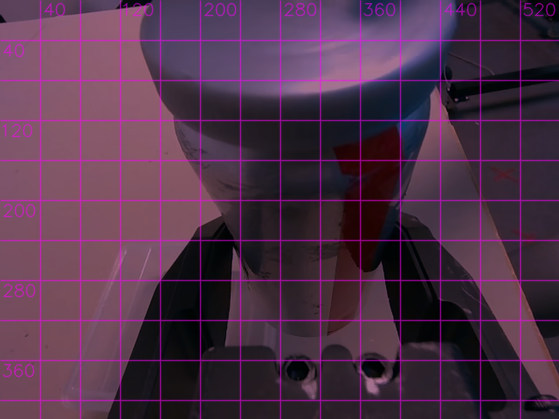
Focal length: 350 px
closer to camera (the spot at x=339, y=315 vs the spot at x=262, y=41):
the spot at x=262, y=41
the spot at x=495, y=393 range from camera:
0.065 m
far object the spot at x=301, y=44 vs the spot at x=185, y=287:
the spot at x=185, y=287
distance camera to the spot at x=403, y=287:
0.101 m
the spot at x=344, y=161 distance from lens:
0.068 m
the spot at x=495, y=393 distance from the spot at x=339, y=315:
0.065 m
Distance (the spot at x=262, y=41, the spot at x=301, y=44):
0.007 m
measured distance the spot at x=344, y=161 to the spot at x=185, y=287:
0.053 m
